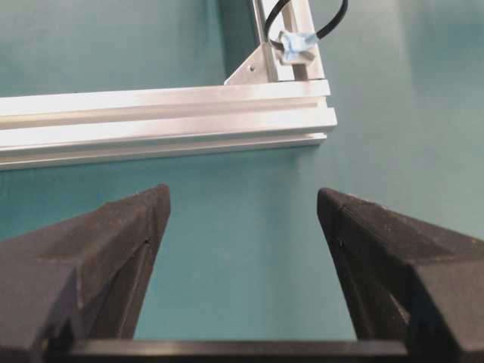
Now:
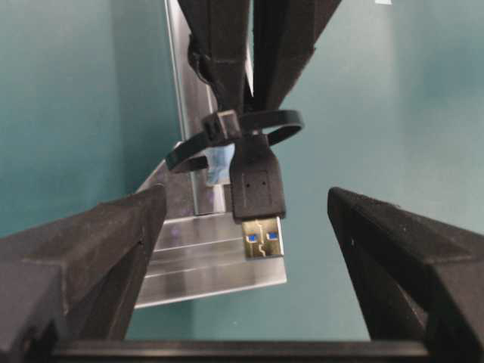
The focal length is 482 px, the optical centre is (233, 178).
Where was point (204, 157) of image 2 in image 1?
[281, 44]
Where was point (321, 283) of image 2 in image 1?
[357, 149]
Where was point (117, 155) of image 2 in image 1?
[217, 62]
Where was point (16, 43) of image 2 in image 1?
out of view
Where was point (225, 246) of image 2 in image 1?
[295, 100]
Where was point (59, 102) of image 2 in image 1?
[179, 29]
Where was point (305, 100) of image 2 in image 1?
[340, 35]
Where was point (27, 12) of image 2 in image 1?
out of view
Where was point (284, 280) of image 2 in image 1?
[335, 122]
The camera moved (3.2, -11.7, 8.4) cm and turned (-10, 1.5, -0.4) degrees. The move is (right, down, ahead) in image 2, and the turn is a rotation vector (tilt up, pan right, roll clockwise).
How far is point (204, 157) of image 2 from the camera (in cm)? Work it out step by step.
In image 1: (281, 44)
Lens distortion: small
Corrected for the turn = (281, 44) rotated by (10, -1.5, 0.4) degrees = (272, -51)
Shift in y = -51 - 157 = -208 px
Pixels from centre = -51 - 178 = -229 px
Depth = (focal length × move down - pixels from centre × move ahead) / shift = (482 × (-11.7) - (-229) × 8.4) / (-208) = (-5639.4 - (-1923.6)) / (-208) = -3715.8 / (-208) = 17.9 cm
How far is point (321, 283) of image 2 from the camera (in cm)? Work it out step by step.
In image 1: (357, 149)
Lens distortion: small
Corrected for the turn = (357, 149) rotated by (10, -1.5, 0.4) degrees = (347, 64)
Shift in y = 64 - 283 = -219 px
Pixels from centre = 64 - 178 = -114 px
Depth = (focal length × move down - pixels from centre × move ahead) / shift = (482 × (-11.7) - (-114) × 8.4) / (-219) = (-5639.4 - (-957.6)) / (-219) = -4681.8 / (-219) = 21.4 cm
